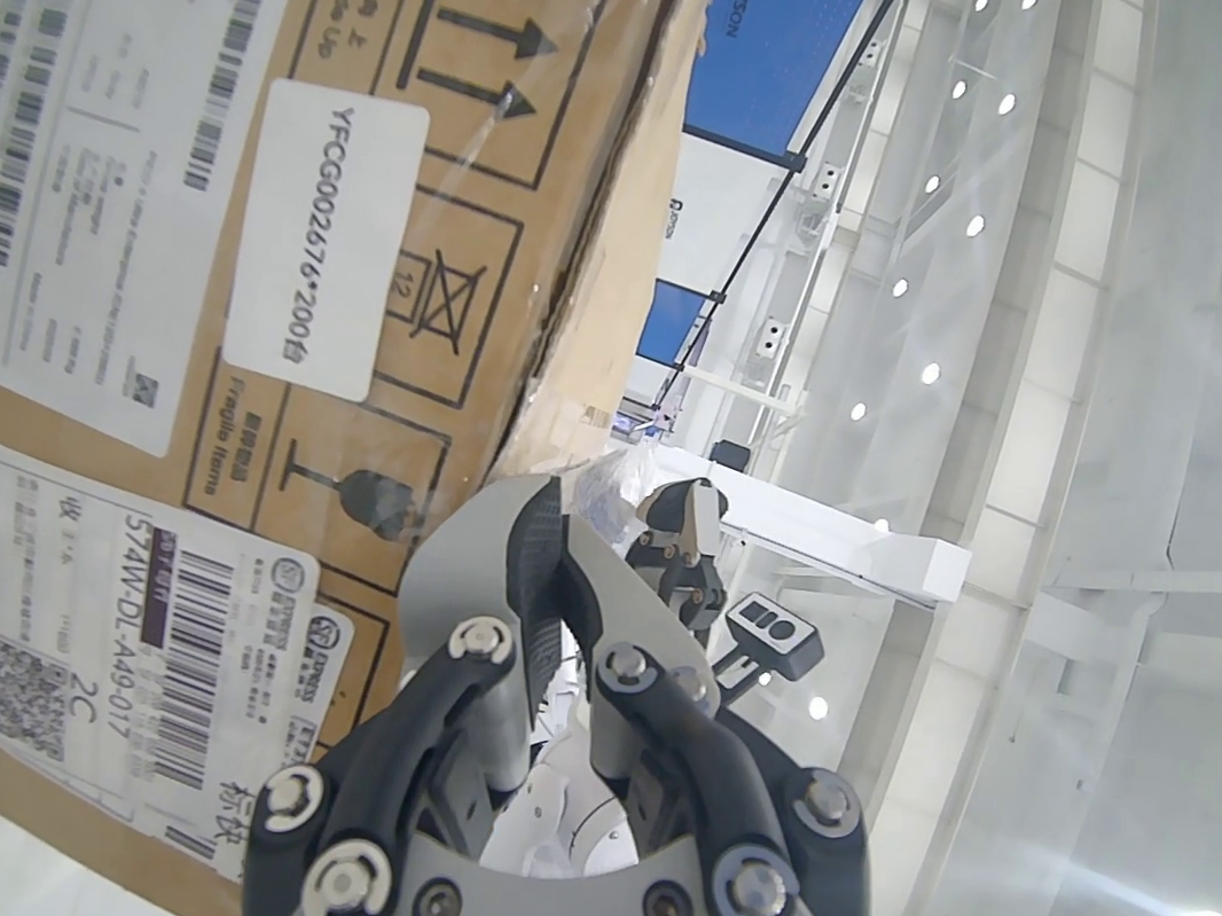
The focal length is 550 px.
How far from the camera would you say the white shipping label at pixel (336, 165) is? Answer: About 9.1 cm.
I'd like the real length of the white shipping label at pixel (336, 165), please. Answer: About 5.0 cm.
